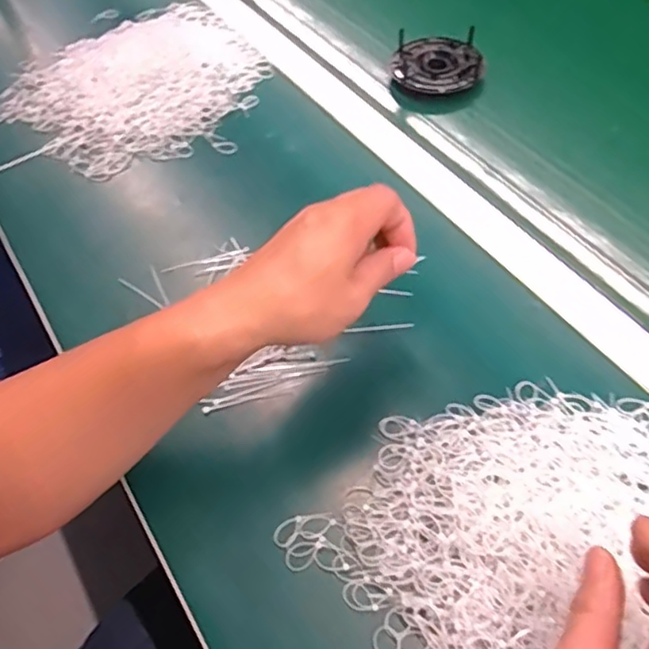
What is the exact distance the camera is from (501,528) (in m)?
0.370

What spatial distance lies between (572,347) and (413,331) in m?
0.122

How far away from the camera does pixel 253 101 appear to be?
0.669 metres

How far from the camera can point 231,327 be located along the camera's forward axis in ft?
1.100

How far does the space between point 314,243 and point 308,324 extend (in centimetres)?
4.6

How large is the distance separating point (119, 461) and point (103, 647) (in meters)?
0.279

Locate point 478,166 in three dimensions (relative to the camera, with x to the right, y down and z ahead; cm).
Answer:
(15.1, -15.5, 59.9)

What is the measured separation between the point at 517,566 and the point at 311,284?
0.205 metres

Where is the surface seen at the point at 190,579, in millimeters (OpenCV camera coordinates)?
(-87, 166, 399)

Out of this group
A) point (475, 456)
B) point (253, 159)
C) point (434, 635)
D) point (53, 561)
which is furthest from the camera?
point (53, 561)

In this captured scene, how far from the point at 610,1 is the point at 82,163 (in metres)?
0.699

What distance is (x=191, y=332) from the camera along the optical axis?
1.097 ft

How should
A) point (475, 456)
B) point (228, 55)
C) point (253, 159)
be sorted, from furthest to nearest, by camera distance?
point (228, 55) → point (253, 159) → point (475, 456)

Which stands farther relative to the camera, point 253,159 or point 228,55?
point 228,55

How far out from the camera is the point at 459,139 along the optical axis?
24.65 inches

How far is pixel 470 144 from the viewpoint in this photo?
0.622 meters

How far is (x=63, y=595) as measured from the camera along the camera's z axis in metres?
0.973

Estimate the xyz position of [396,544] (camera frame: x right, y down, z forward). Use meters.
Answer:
(0.046, 0.140, 0.389)

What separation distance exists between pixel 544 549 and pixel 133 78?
2.033ft

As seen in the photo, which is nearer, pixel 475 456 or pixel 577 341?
pixel 475 456

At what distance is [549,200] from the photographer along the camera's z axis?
1.856 ft

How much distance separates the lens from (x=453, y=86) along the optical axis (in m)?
0.650

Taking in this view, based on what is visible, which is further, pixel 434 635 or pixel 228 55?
pixel 228 55
